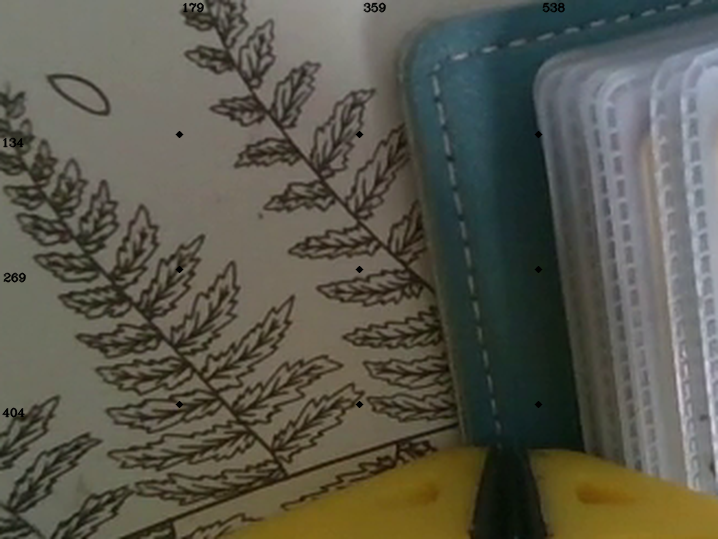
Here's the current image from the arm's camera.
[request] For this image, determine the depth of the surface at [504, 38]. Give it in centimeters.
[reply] 8.0
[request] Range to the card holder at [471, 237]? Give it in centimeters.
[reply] 8.5
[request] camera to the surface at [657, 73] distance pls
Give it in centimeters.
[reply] 6.7
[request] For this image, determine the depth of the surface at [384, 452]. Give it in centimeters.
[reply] 9.4
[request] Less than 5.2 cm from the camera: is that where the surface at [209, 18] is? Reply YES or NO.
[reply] NO
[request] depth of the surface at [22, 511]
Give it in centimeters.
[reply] 8.5
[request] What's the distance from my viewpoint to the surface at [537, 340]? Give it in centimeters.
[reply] 8.8
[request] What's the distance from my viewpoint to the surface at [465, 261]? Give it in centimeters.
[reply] 8.6
